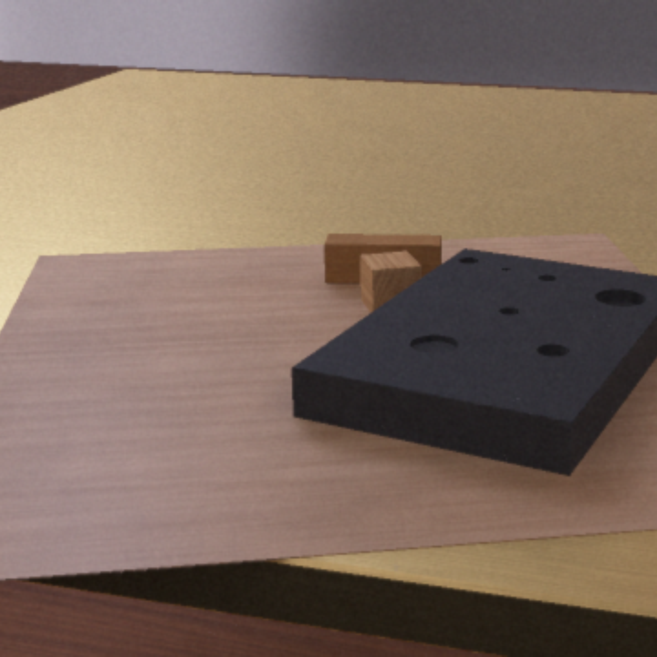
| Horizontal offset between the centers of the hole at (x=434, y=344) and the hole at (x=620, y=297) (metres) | 0.117 meters |
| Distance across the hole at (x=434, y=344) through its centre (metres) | 0.023 meters |
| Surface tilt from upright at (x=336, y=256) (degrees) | 0° |
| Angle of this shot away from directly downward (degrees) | 69° |
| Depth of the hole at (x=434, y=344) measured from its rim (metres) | 0.003 meters |
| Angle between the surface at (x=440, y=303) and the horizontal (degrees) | 0° |
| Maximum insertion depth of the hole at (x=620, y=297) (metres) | 0.007 meters |
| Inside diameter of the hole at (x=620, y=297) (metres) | 0.026 meters |
